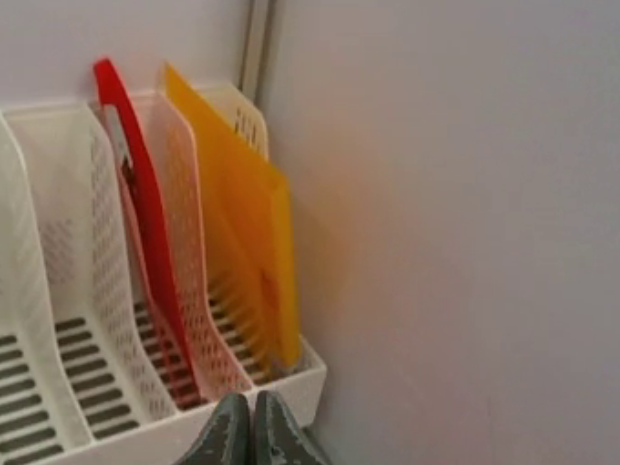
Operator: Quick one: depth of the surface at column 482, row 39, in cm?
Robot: Depth: 51.0 cm.
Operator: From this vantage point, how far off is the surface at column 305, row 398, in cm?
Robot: Approximately 73.4 cm.
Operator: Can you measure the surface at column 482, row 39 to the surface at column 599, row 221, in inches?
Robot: The distance is about 5.9 in.
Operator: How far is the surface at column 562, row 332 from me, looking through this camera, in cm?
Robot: About 49.4 cm.
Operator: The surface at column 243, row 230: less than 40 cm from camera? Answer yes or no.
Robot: No.
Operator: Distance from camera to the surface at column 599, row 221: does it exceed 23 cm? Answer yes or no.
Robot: Yes.
